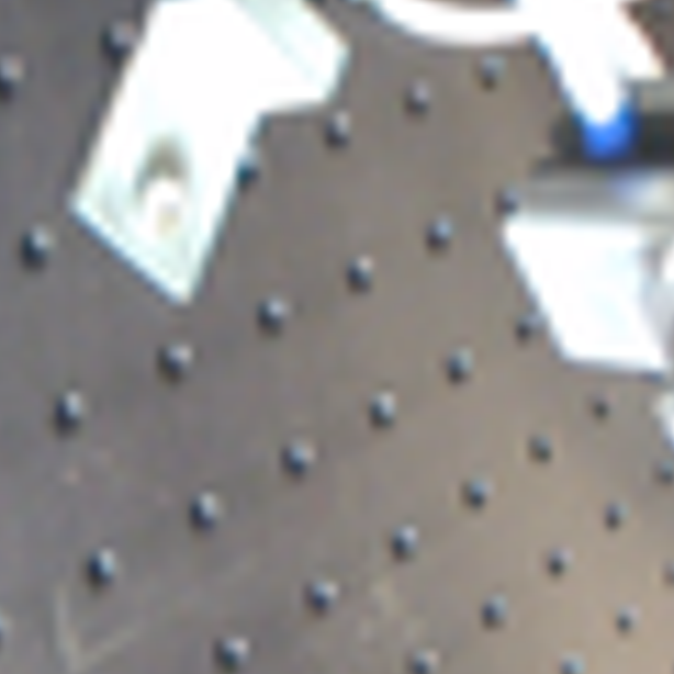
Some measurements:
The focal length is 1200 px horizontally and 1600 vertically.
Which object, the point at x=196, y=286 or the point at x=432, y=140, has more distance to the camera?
point at x=432, y=140
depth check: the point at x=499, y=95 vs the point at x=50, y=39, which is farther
point at x=499, y=95
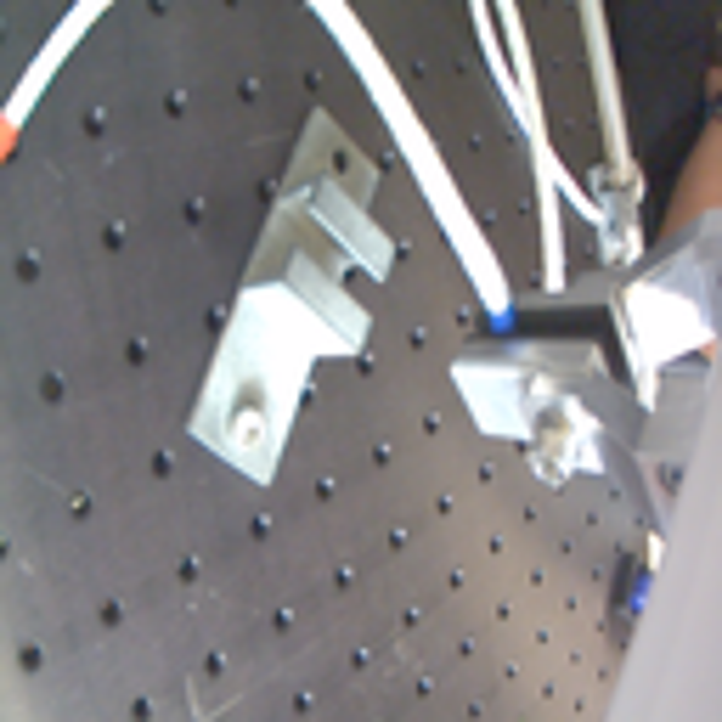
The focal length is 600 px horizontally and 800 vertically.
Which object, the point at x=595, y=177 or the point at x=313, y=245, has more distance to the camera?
point at x=595, y=177
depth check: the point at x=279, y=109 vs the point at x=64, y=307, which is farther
point at x=279, y=109
